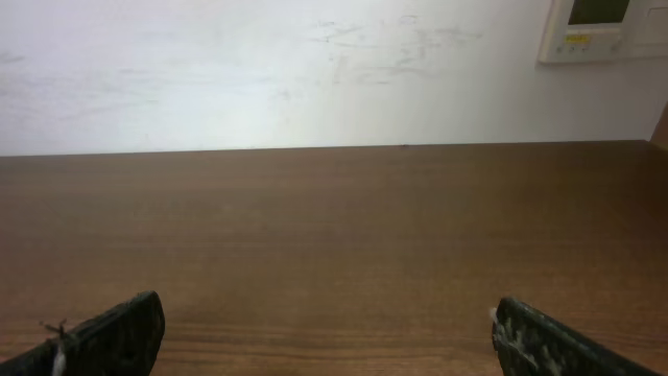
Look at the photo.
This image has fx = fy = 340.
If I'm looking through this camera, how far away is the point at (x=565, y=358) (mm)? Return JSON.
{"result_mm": 68}
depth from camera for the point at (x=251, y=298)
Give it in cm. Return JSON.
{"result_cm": 32.2}
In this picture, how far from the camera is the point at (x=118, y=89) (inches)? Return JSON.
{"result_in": 22.9}
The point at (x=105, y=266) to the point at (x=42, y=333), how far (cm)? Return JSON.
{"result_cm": 8.3}
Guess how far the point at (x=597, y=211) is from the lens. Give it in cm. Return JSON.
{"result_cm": 42.5}
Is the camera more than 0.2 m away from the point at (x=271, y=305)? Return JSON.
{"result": true}
